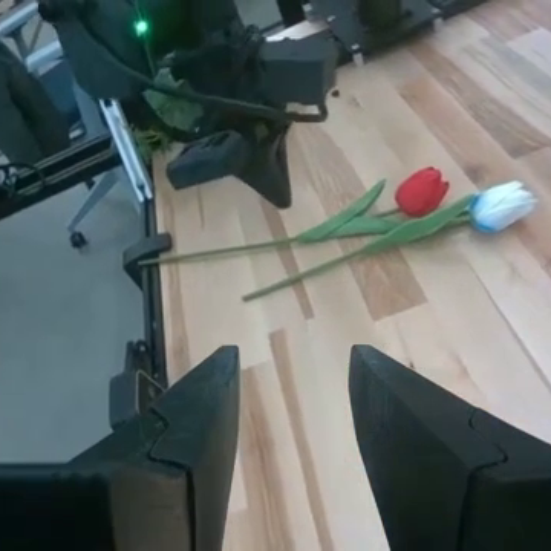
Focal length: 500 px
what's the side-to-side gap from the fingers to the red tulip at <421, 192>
Right 143 millimeters
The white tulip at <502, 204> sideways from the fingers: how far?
Right 193 millimeters
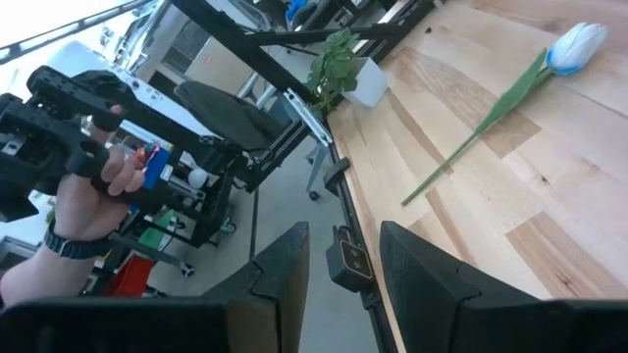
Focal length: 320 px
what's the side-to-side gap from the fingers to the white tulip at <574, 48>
Right 239 millimeters
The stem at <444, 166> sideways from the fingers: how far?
Right 145 millimeters
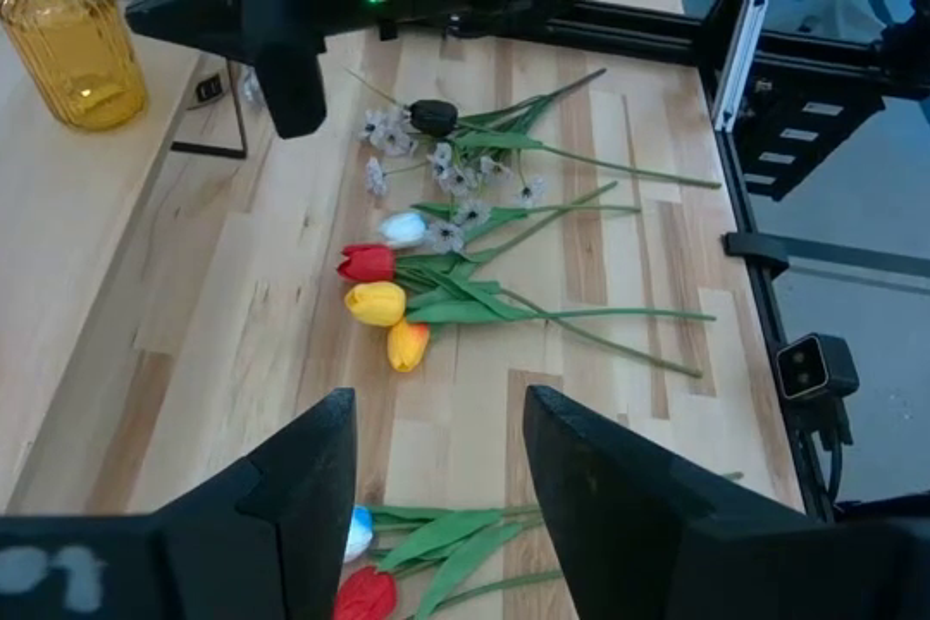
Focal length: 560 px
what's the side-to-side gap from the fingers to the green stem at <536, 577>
Right 86 millimeters
